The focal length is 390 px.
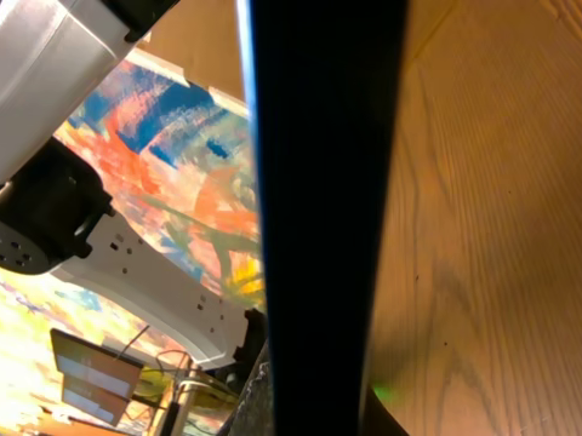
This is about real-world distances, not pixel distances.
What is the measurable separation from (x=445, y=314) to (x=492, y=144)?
0.184 meters

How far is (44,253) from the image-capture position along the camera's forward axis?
29.2 cm

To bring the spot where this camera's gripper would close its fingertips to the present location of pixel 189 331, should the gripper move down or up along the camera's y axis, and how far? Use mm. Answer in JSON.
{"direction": "down", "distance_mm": 77}

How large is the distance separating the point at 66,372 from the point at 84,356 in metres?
0.264

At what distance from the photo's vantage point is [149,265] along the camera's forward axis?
0.362m

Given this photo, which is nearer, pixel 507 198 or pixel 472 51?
pixel 507 198

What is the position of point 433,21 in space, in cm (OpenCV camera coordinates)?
(25.1, -34.7, 68.5)

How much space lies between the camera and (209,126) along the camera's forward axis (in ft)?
3.029

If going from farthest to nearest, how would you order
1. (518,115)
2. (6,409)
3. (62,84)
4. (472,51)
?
(6,409)
(472,51)
(518,115)
(62,84)

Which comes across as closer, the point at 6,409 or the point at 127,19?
the point at 127,19

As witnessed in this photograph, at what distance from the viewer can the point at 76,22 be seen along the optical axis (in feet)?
0.588

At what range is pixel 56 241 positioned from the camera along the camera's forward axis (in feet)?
0.996

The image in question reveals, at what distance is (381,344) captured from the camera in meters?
0.455

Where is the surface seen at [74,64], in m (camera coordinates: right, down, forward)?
(-0.109, -0.077, 0.197)

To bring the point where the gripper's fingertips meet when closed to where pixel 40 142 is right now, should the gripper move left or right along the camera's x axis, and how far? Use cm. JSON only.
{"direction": "left", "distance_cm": 15.9}

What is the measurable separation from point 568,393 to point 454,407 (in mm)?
98

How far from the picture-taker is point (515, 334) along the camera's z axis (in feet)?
0.959

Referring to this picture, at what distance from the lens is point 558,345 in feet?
0.849

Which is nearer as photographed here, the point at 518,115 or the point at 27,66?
the point at 27,66

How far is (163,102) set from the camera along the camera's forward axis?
0.894 metres

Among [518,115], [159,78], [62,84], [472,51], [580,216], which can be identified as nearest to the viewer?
[62,84]

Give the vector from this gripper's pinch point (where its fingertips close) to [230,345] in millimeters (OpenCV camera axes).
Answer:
(-63, 99, 315)

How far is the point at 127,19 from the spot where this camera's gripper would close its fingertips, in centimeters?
17.1

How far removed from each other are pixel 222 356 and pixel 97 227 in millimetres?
179

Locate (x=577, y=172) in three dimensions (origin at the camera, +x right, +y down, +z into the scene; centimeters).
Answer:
(22.0, -3.5, 29.8)

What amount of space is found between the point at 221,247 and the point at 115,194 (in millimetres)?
344

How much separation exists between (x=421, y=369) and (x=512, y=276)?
0.125 metres
